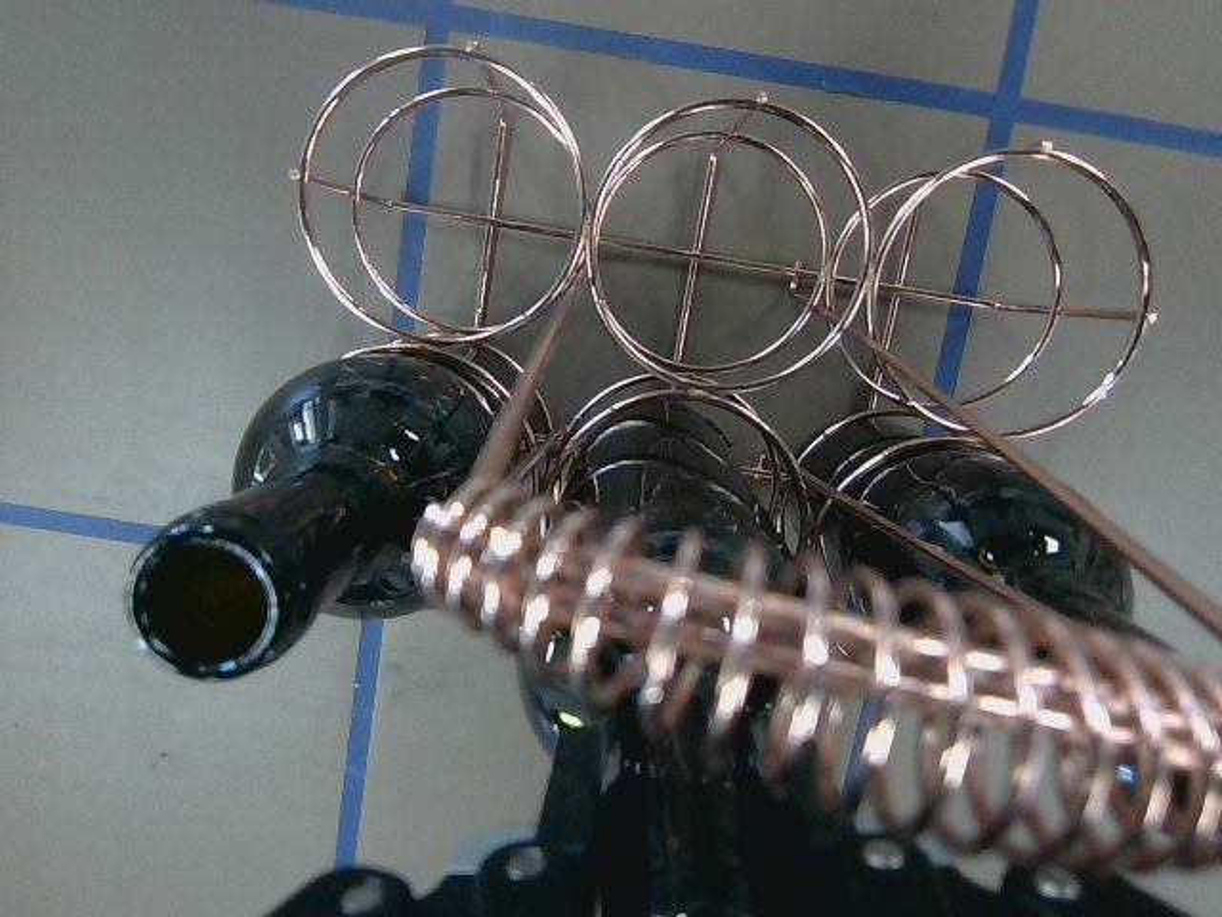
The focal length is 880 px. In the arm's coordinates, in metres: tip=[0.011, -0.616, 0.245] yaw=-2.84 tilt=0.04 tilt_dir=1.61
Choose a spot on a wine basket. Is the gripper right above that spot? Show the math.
Wine basket: pixel (705, 234)
Spot straight below the gripper: (649, 515)
Offset right in the picture ~ 0.024 m
Offset up in the picture ~ 0.122 m
Picture right, in the arm's axes = (cos(yaw), sin(yaw)) = (cos(-2.84), sin(-2.84)) = (-0.955, -0.297)
Picture up, in the arm's axes = (-sin(yaw), cos(yaw)) = (0.297, -0.955)
Move = offset right * picture right + offset up * picture up = 0.024 * (-0.955, -0.297) + 0.122 * (0.297, -0.955) = (0.013, -0.124) m
Goal = tip + move = (0.011, -0.616) + (0.013, -0.124) = (0.024, -0.740) m
Distance to move = sqrt(0.013**2 + (-0.124)**2) = 0.125 m
Lined up (within 0.02 m)? 0.125 >= 0.02, so no
